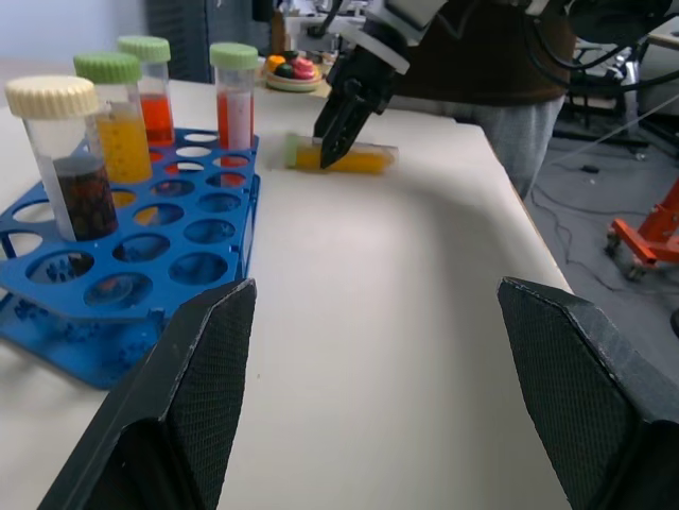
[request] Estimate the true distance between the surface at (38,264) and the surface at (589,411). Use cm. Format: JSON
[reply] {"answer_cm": 22.8}
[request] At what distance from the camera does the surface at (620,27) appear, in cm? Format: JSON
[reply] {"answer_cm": 32.8}
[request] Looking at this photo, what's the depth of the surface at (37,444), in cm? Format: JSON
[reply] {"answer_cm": 17.1}
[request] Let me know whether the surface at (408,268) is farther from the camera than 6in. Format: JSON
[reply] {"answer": true}
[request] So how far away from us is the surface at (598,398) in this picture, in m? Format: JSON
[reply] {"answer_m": 0.063}
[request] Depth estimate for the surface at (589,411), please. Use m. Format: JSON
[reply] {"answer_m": 0.066}
